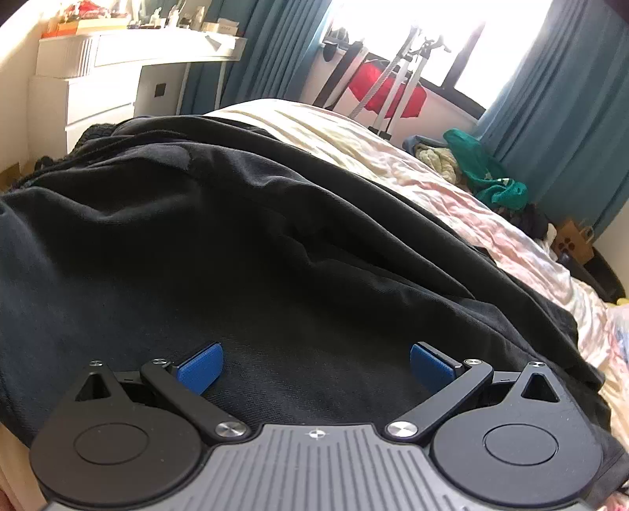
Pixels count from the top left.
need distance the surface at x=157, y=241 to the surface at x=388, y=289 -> 0.173m
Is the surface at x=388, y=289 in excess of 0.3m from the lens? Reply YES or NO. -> NO
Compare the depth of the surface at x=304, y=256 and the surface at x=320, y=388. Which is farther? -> the surface at x=304, y=256
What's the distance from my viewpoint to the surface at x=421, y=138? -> 1.355m
